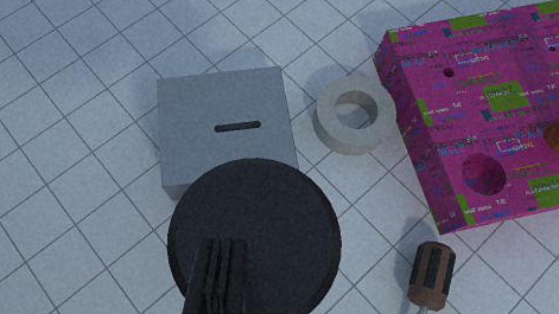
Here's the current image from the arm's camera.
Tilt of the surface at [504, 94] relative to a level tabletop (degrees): 0°
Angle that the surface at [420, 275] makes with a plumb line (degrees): 37°
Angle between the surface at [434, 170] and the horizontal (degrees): 90°
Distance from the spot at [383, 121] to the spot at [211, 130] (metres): 0.12 m
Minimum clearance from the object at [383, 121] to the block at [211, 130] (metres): 0.02 m
